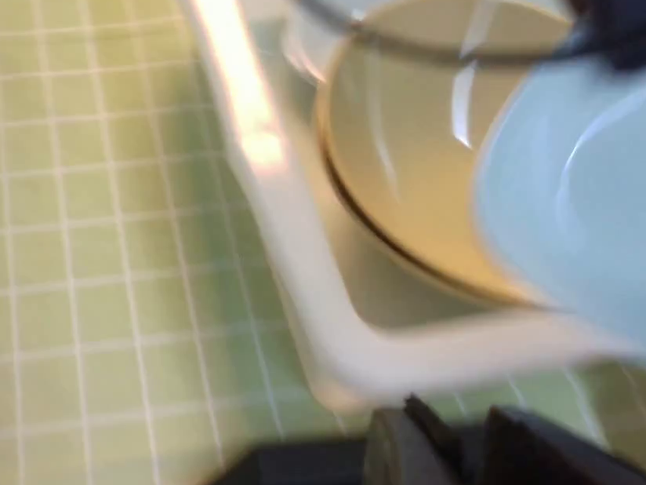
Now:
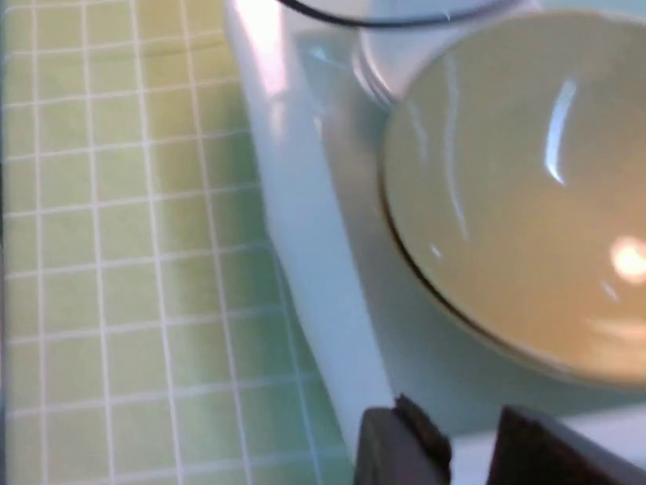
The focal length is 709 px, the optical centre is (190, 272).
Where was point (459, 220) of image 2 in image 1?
[391, 176]
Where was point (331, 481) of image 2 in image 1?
[287, 417]
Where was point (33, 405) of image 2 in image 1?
[6, 352]
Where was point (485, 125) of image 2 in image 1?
[411, 94]
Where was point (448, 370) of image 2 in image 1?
[386, 311]
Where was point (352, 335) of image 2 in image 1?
[315, 247]
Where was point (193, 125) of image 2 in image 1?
[146, 101]
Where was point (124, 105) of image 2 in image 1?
[80, 83]
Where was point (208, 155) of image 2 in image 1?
[162, 128]
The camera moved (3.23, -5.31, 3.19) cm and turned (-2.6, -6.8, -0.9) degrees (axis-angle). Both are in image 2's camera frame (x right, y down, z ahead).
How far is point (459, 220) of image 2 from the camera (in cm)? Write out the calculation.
In image 1: (391, 176)
Lens distortion: small
Corrected for the turn = (391, 176) rotated by (2.6, 6.8, 0.9) degrees = (489, 142)
Shift in y = 142 - 220 = -78 px
Pixels from centre = 142 - 272 = -130 px
Depth = (focal length * move down - pixels from centre * move ahead) / shift = (709 * (-5.31) - (-130) * 3.19) / (-78) = (-3764.79 - (-414.7)) / (-78) = -3350.09 / (-78) = 42.9 cm
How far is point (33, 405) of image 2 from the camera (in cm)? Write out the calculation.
In image 1: (6, 352)
Lens distortion: small
Corrected for the turn = (6, 352) rotated by (2.6, 6.8, 0.9) degrees = (93, 316)
Shift in y = 316 - 405 = -89 px
Pixels from centre = 316 - 272 = 44 px
Depth = (focal length * move down - pixels from centre * move ahead) / shift = (709 * (-5.31) - 44 * 3.19) / (-89) = (-3764.79 - 140.36) / (-89) = -3905.15 / (-89) = 43.9 cm
